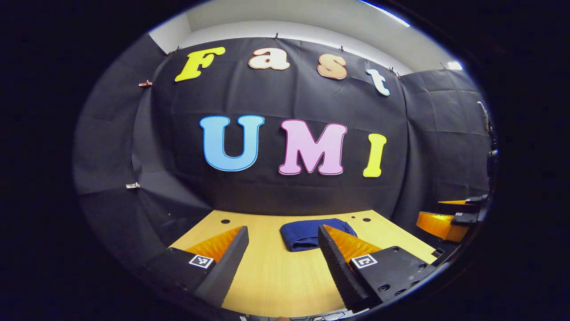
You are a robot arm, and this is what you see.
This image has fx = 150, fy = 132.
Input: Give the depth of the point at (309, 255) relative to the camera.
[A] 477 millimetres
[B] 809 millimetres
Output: [A]
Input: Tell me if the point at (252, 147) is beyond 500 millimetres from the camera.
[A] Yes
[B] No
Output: [A]
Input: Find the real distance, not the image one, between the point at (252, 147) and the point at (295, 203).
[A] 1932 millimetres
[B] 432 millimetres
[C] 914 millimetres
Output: [B]
